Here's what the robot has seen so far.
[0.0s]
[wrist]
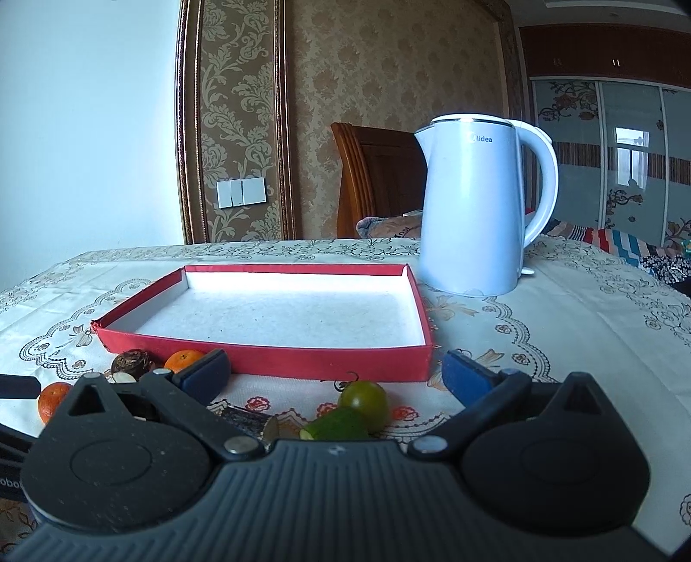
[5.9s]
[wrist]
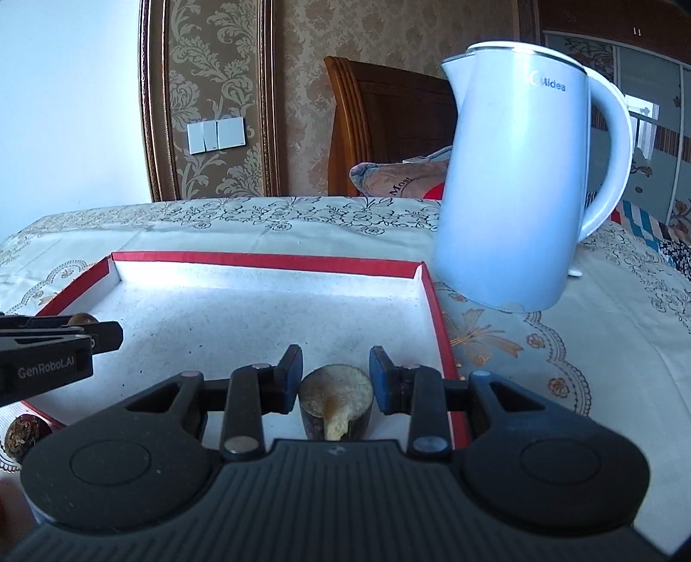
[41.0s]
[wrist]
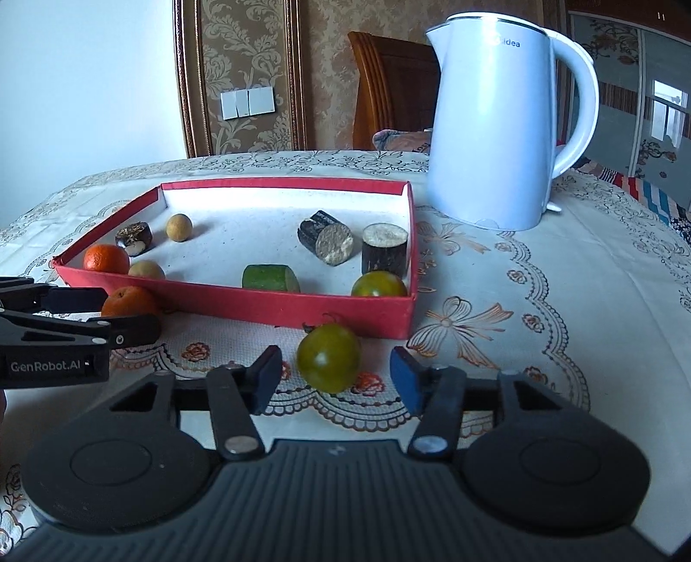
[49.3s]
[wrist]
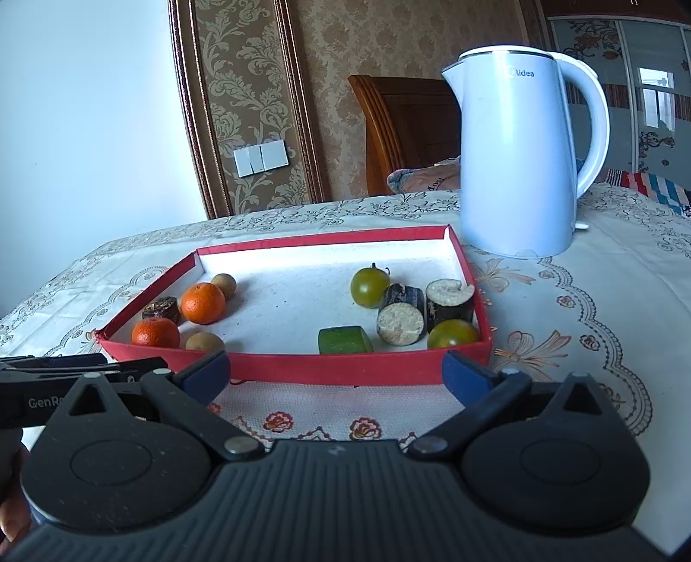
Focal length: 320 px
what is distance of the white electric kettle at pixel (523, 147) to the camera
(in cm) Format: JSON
{"estimate_cm": 27.2}

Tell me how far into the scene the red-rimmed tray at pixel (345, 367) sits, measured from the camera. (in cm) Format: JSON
{"estimate_cm": 18.4}

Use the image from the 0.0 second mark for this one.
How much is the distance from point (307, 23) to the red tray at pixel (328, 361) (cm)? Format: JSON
{"estimate_cm": 139.1}

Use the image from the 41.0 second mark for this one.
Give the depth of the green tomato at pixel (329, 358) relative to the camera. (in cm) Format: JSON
{"estimate_cm": 14.6}

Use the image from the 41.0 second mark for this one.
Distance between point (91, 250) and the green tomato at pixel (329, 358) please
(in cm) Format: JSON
{"estimate_cm": 23.0}

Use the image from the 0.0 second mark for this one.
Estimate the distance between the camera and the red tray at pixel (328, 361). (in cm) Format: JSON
{"estimate_cm": 23.0}

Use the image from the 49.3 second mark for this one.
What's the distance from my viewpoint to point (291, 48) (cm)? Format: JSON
{"estimate_cm": 89.9}

